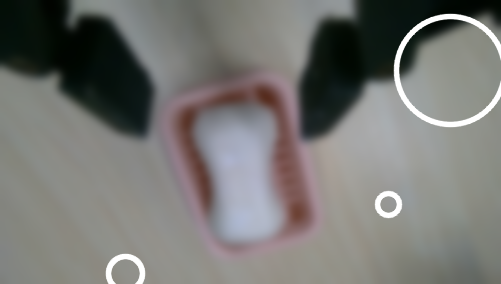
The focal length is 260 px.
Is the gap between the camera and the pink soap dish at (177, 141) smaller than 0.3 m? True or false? true
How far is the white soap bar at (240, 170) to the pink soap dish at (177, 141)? 0.046 m
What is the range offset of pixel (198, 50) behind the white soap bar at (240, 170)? 0.029 m
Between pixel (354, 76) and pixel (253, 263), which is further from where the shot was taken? pixel (253, 263)
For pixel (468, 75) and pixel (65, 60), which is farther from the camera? pixel (468, 75)
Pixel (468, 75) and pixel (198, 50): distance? 0.192 m
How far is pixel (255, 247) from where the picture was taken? 0.180 m
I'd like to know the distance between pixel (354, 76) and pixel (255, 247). 0.147 m
